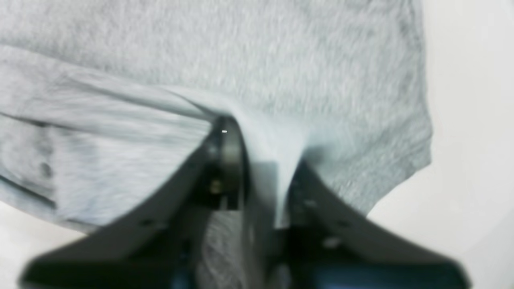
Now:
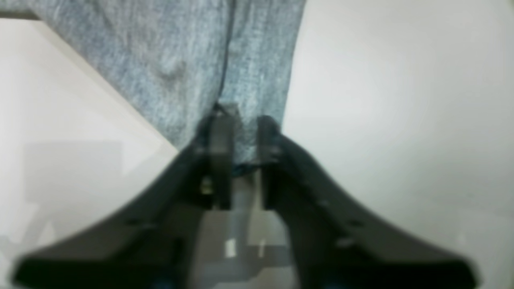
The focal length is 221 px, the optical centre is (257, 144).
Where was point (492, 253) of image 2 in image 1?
out of view
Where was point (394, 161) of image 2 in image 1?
out of view
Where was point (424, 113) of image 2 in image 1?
out of view
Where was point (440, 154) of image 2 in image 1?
out of view
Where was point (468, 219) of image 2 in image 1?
out of view
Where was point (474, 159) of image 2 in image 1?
out of view
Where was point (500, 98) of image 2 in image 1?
out of view
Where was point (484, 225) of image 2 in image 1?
out of view
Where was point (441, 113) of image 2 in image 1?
out of view
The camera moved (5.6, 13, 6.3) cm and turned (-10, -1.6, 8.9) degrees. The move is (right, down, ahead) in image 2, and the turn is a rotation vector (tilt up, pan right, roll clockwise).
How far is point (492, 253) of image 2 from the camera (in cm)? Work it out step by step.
Same point in image 1: out of view, so can't triangulate
Depth by eye ≈ 15.2 cm
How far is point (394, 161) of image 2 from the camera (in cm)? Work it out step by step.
Same point in image 1: out of view, so can't triangulate
Depth by eye ≈ 13.6 cm
